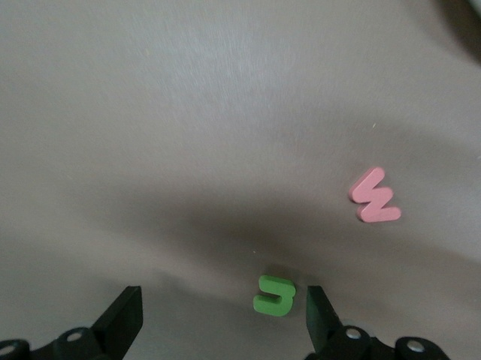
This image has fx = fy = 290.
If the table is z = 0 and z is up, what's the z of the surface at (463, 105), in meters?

0.000

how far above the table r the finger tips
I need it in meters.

0.027

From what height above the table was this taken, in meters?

0.181

